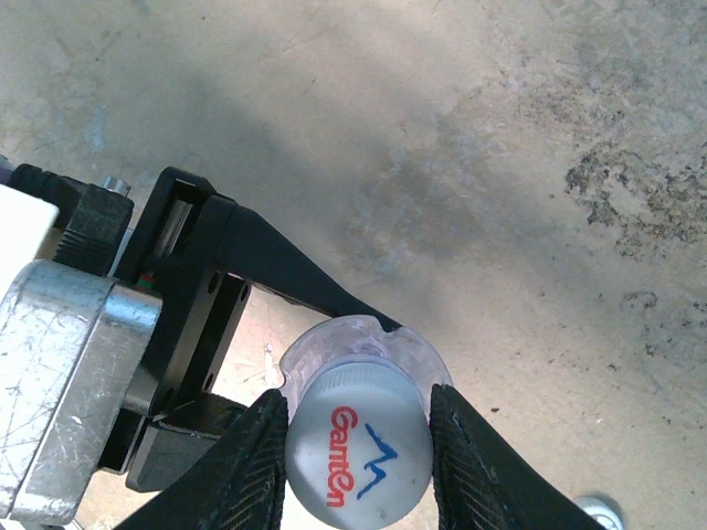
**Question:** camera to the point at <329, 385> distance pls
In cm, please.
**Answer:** 9.3 cm

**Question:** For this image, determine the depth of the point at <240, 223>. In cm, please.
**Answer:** 14.2 cm

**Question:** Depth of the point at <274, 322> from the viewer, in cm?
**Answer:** 28.2 cm

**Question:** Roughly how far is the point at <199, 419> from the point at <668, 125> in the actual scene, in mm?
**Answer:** 332 mm

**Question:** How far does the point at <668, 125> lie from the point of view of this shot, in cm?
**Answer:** 28.7 cm

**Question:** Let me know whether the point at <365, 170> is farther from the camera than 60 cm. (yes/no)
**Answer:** No

